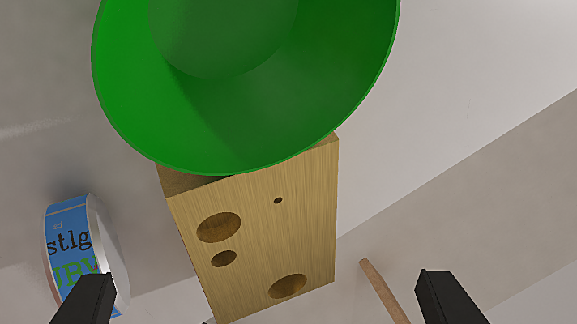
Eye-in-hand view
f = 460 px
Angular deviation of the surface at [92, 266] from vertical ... 45°
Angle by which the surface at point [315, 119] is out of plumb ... 26°
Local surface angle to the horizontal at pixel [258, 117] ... 58°
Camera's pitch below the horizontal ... 40°
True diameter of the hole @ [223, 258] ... 2 centimeters
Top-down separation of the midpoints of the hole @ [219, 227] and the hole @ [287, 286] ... 12 centimeters
